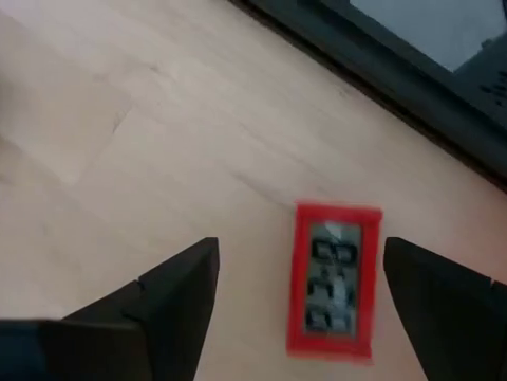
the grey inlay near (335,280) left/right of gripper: Right.
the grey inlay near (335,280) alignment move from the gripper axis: Right by 1.6 cm, down by 2.4 cm.
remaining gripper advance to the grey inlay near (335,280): 2.0 cm.
